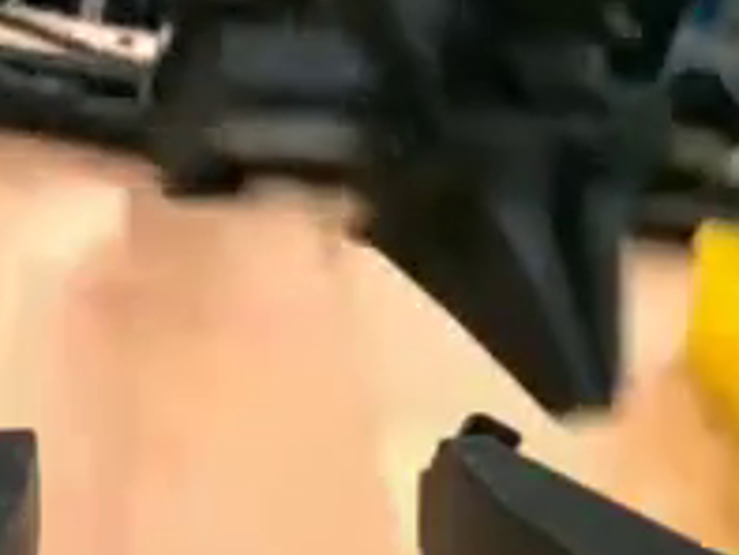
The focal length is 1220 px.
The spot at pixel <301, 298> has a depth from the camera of 55.4 centimetres.
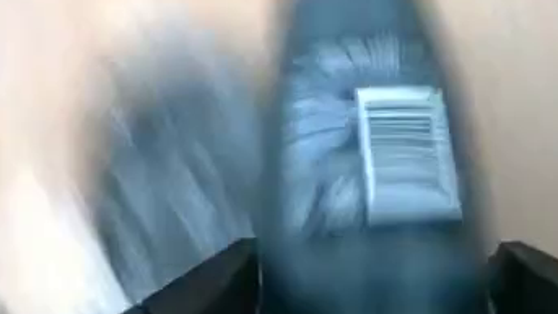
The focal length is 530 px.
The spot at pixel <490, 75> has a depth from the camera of 12.4 centimetres.
